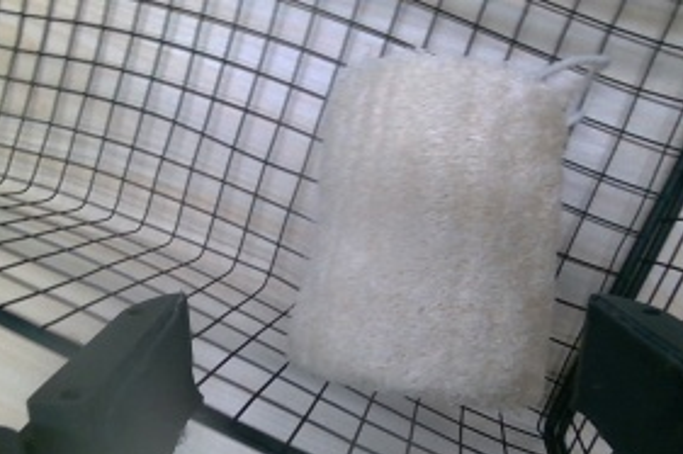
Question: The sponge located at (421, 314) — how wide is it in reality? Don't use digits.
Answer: fifty-five millimetres

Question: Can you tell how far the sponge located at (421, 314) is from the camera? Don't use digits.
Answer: one hundred thirteen millimetres

